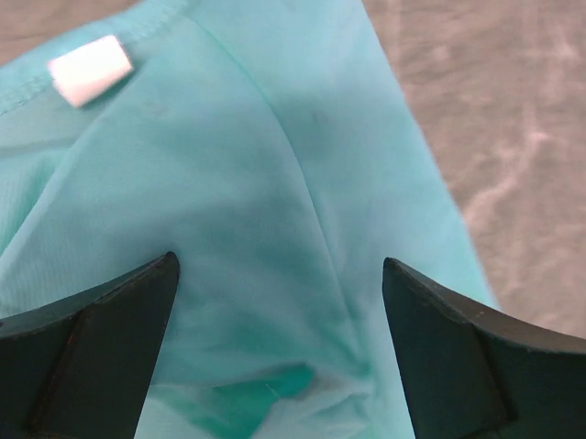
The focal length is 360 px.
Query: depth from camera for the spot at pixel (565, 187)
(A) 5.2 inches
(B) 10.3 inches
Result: (B)
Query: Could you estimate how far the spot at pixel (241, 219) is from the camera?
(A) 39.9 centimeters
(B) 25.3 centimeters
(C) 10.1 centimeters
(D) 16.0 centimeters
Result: (D)
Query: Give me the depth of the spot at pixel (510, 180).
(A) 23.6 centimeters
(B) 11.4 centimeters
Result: (A)
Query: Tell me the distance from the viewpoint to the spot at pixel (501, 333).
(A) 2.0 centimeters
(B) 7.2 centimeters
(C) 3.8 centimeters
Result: (B)
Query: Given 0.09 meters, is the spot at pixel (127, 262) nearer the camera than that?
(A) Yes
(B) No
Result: (B)
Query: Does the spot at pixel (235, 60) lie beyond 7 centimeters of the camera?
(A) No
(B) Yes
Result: (B)
